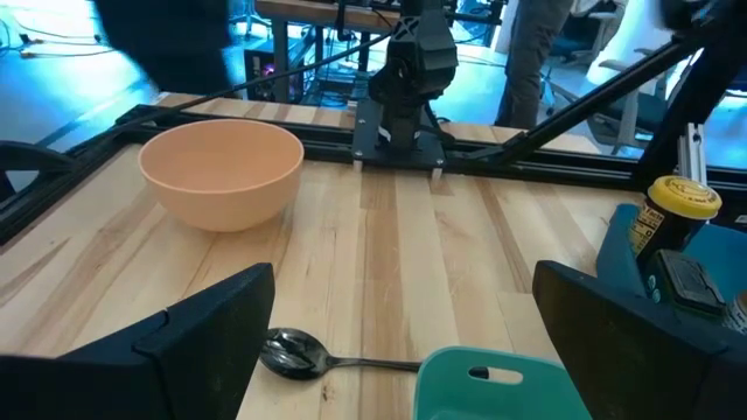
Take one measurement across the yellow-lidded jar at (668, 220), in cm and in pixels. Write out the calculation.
Physical size ≈ 4.6 cm
Edges: (647, 199), (687, 239)
Size in the image = √((687 - 647)² + (239 - 199)²) = 57 px
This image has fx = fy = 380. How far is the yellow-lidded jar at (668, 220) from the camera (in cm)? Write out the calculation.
Distance from the camera = focal length · physical size / size in the image = 380 · 4.6 / 57 = 30.7 cm
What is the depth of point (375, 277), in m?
0.353
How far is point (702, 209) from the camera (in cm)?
30.2
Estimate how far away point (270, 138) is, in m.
0.415
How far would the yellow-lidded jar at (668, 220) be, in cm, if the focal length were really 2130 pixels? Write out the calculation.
Distance from the camera = focal length · physical size / size in the image = 2130 · 4.6 / 57 = 171.9 cm
